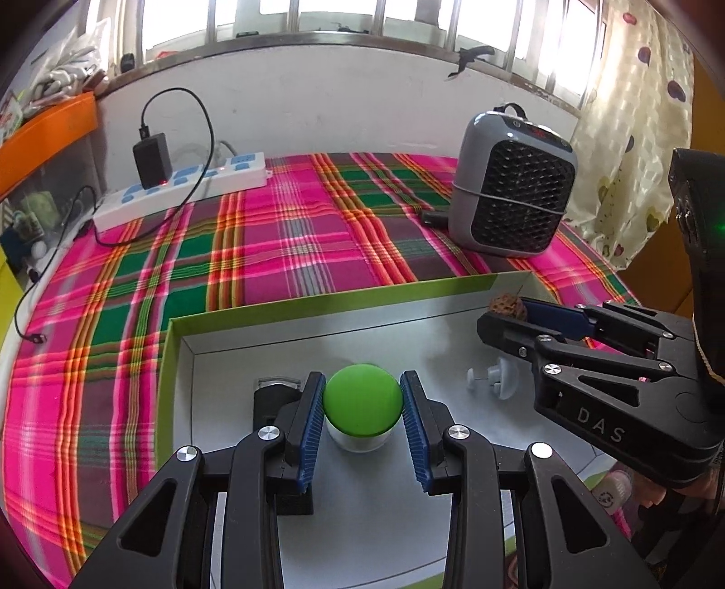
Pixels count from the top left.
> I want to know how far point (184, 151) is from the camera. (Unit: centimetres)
35.7
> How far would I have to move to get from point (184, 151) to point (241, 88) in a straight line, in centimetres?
14.8
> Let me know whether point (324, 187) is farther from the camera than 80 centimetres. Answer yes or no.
no
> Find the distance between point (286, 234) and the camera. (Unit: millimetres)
237
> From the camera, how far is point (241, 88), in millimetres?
313
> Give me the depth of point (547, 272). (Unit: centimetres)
24.2
